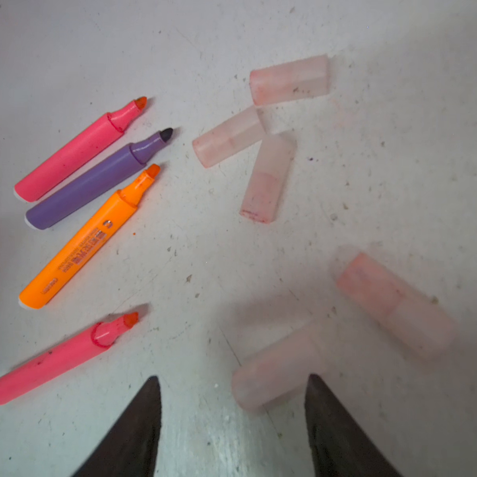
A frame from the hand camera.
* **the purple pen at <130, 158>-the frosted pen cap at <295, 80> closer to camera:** the frosted pen cap
